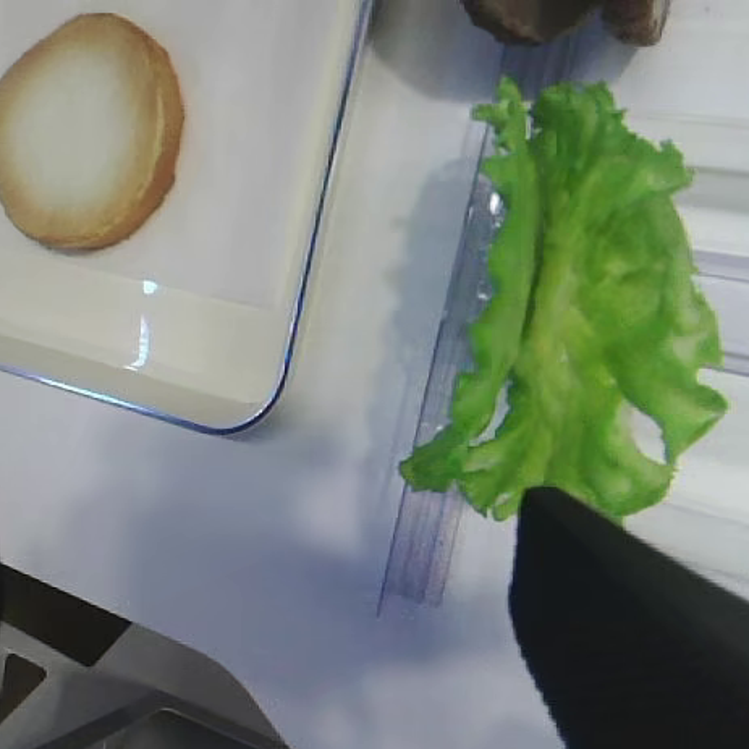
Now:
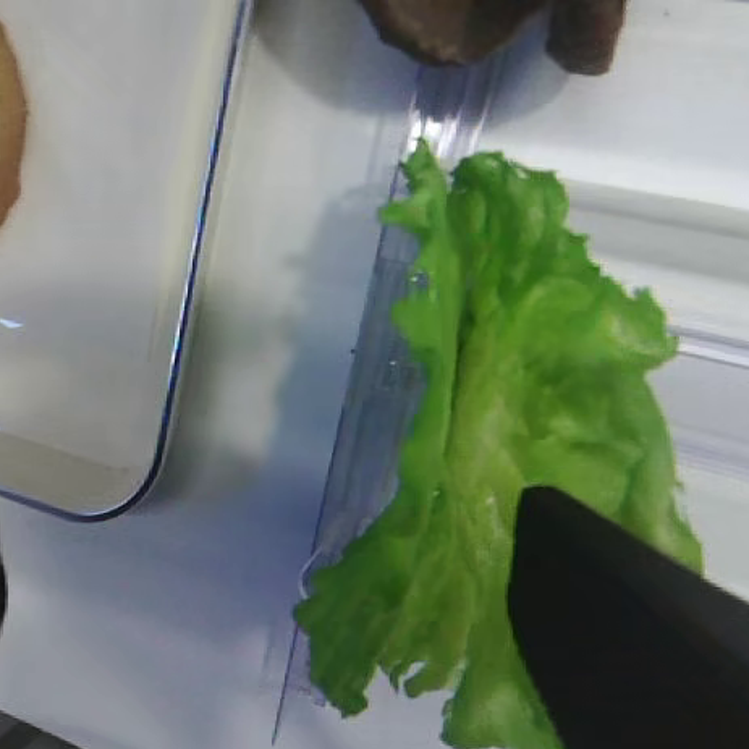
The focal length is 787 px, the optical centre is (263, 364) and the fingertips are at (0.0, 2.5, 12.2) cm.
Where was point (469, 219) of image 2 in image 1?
[545, 150]
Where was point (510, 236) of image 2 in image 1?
[574, 141]
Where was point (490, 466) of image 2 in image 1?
[562, 326]
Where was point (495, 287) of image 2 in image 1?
[564, 186]
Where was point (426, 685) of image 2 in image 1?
[510, 509]
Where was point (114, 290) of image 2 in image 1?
[249, 252]
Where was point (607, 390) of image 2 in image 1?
[644, 220]
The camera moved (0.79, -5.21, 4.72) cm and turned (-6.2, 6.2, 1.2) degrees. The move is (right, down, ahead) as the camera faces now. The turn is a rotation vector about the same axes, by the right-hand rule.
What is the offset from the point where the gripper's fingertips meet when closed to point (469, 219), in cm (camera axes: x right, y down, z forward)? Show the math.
In image 1: (545, 150)
Lens distortion: small
Corrected for the turn = (545, 150) rotated by (6.2, -6.2, -1.2) degrees = (455, 59)
Shift in y = 59 - 219 = -160 px
Pixels from centre = 59 - 364 = -305 px
Depth = (focal length * move down - pixels from centre * move ahead) / shift = (787 * (-5.21) - (-305) * 4.72) / (-160) = (-4100.27 - (-1439.6)) / (-160) = -2660.67 / (-160) = 16.6 cm
Right of the camera = (x - centre x) * depth / focal length = (469 - 263) * 16.6 / 787 = 4.3 cm
Down from the camera = (y - centre y) * depth / focal length = (219 - 364) * 16.6 / 787 = -3.1 cm
From the fingertips = (right, down, depth) - fingertips = (4.3, -3.1, 16.6) - (0.0, 2.5, 12.2) = (4.3, -5.6, 4.4) cm
Between the fingers? no
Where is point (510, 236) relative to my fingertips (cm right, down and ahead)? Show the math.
In image 1: (574, 141)
Lens distortion: small
Corrected for the turn = (574, 141) rotated by (6.2, -6.2, -1.2) degrees = (483, 50)
Shift in y = 50 - 236 = -186 px
Pixels from centre = 50 - 364 = -314 px
Depth = (focal length * move down - pixels from centre * move ahead) / shift = (787 * (-5.21) - (-314) * 4.72) / (-186) = (-4100.27 - (-1482.08)) / (-186) = -2618.19 / (-186) = 14.1 cm
Right of the camera = (x - centre x) * depth / focal length = (510 - 263) * 14.1 / 787 = 4.4 cm
Down from the camera = (y - centre y) * depth / focal length = (236 - 364) * 14.1 / 787 = -2.3 cm
From the fingertips = (right, down, depth) - fingertips = (4.4, -2.3, 14.1) - (0.0, 2.5, 12.2) = (4.4, -4.8, 1.9) cm
Between the fingers? no
